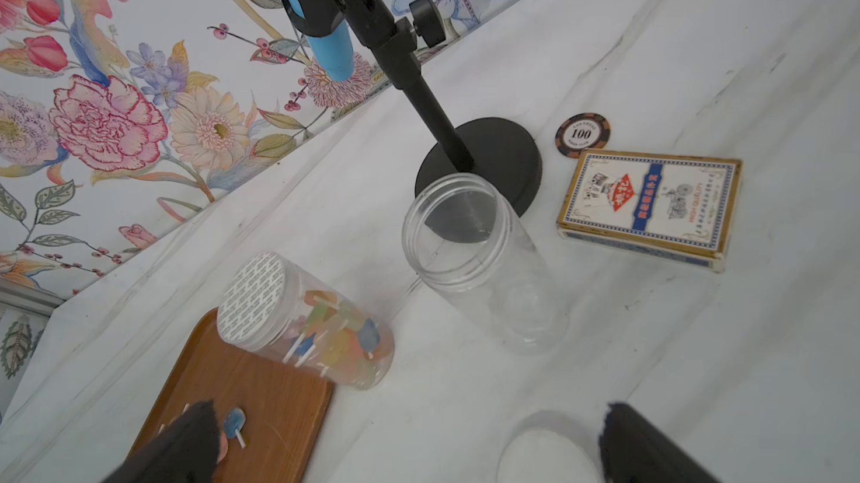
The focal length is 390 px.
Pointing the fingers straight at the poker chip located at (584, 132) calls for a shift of 13.3 cm to the right and 0.2 cm up.
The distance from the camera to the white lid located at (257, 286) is 23.1 cm.
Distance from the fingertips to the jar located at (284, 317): 14.3 cm.
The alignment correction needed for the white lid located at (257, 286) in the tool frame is 9.2 cm to the left and 5.3 cm down.
